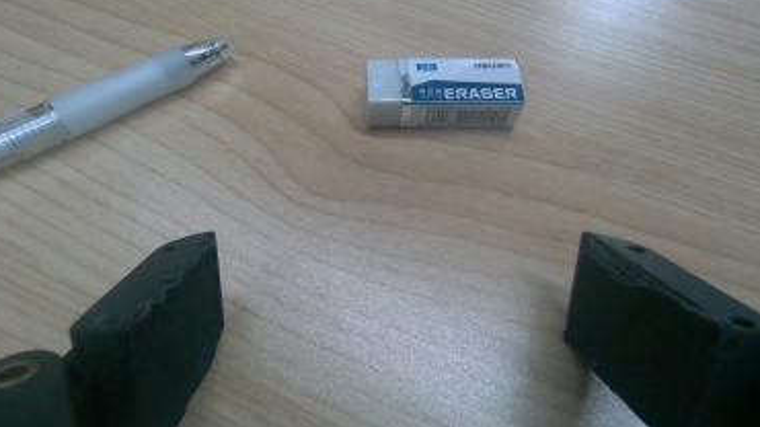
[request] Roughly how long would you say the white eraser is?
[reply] 43 millimetres.
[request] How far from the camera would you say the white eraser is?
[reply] 123 millimetres.
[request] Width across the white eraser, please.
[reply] 19 millimetres.
